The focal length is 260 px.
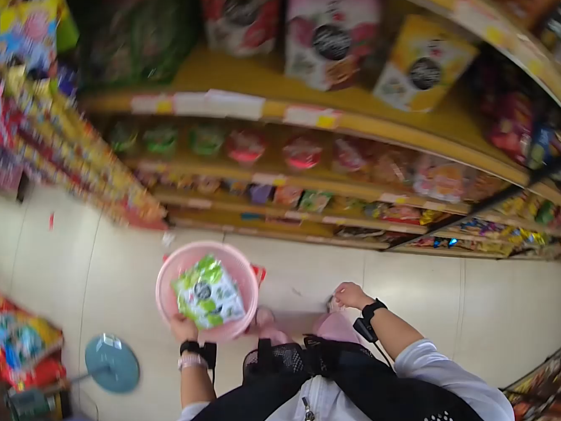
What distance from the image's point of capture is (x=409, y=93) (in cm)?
38.6

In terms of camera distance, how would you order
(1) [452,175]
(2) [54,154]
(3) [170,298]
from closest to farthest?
1. (2) [54,154]
2. (1) [452,175]
3. (3) [170,298]

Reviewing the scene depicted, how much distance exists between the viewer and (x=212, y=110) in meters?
0.420

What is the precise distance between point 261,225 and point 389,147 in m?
0.727

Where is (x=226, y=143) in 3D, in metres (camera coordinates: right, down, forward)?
(-0.124, -0.155, 0.580)

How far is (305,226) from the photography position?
3.929 ft

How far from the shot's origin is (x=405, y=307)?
130.2 cm

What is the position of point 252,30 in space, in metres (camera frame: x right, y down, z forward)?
(-0.042, -0.321, 0.380)

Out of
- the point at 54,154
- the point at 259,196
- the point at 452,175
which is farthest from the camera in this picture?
the point at 259,196

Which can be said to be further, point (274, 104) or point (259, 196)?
point (259, 196)

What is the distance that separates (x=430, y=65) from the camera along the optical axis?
12.74 inches

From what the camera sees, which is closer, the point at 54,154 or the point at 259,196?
the point at 54,154

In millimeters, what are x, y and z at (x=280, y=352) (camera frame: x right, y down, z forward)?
(7, 310, 505)

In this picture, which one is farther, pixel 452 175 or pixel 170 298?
pixel 170 298

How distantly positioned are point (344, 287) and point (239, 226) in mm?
702

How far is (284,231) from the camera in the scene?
1.229 m

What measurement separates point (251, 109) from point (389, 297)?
1.314 meters

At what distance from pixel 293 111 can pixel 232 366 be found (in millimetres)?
771

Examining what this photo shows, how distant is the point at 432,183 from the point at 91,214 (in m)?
1.620

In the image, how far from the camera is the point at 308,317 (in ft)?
3.737

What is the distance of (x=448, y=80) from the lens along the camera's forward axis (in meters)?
0.342

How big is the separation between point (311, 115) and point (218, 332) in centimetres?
69.4

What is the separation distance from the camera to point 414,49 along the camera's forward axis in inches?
12.02
